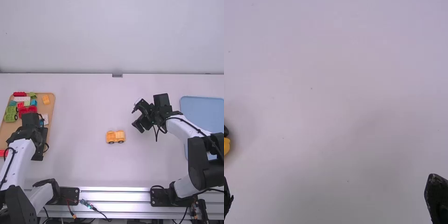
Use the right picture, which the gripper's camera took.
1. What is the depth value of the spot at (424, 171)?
0.18 meters.
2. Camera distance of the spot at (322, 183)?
0.17 meters.
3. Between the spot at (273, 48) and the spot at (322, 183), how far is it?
0.14 meters.
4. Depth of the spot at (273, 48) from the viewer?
0.20 meters.
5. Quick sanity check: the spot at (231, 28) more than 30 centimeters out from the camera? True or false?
False.
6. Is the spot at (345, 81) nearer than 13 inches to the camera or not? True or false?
True.
